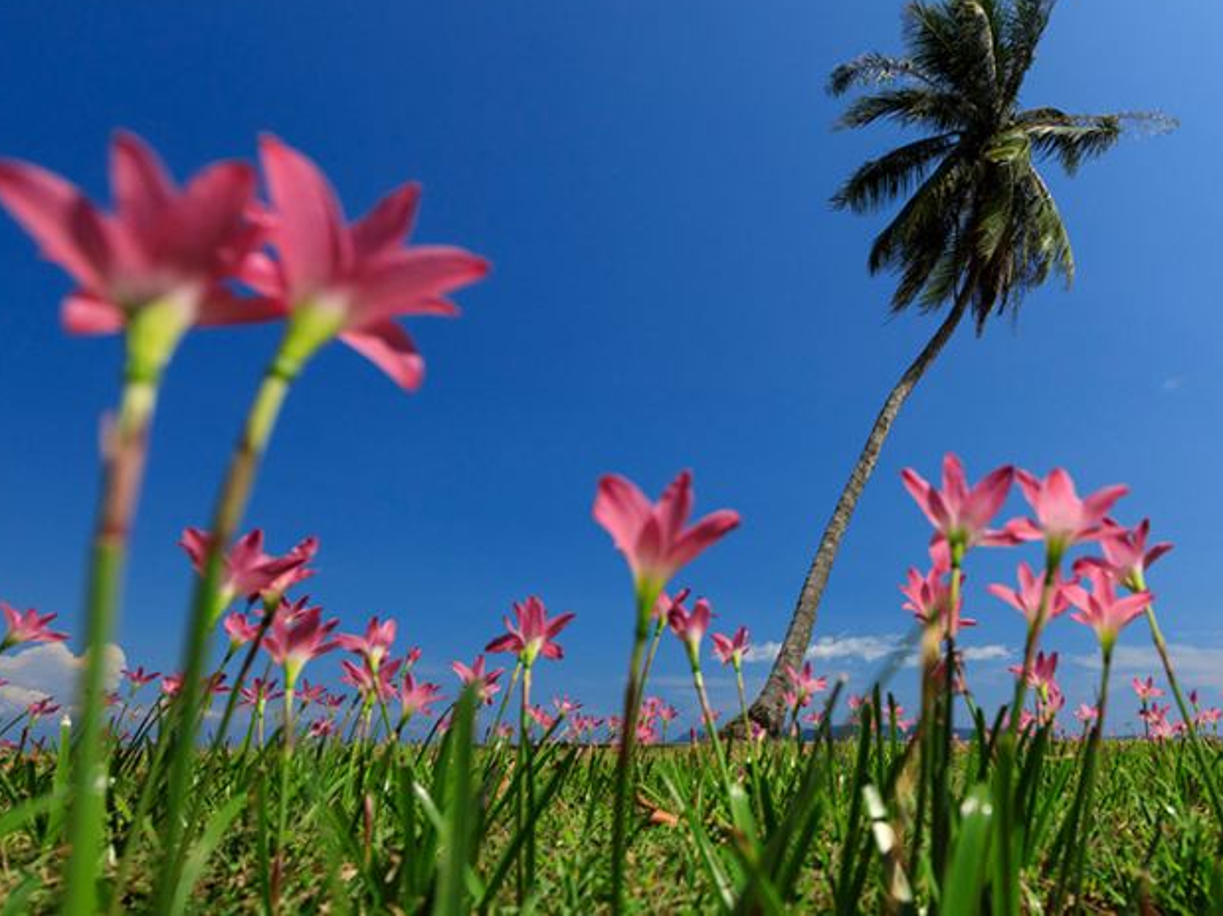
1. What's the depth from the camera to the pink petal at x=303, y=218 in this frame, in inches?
7.9
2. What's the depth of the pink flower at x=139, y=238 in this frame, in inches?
7.1
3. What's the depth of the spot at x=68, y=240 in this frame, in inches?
7.0
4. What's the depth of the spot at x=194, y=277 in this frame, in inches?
7.3
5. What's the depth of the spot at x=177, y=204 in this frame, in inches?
7.0
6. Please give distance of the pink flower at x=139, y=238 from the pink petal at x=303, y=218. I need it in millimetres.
31
